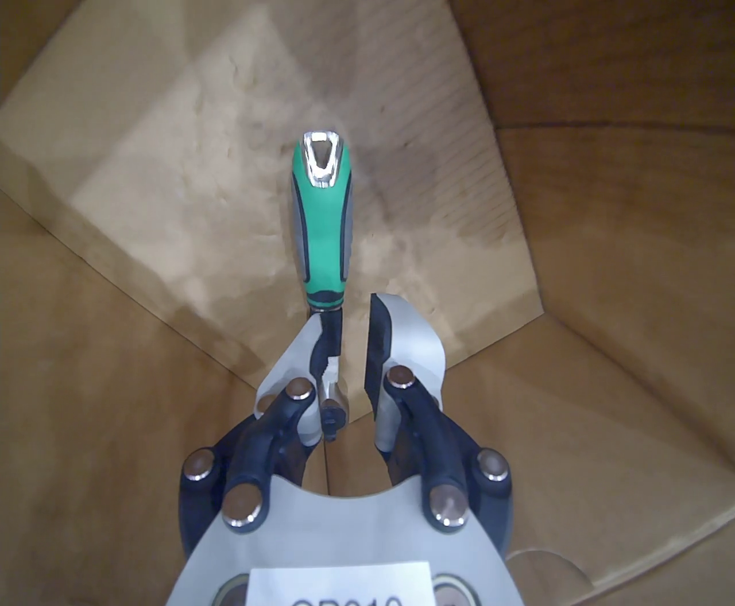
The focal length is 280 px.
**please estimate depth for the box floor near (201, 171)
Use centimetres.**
13.6

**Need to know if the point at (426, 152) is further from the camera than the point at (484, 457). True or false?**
True

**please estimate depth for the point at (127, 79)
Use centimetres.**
11.1

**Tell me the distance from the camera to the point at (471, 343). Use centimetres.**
22.3

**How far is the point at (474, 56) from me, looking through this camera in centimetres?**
11.7

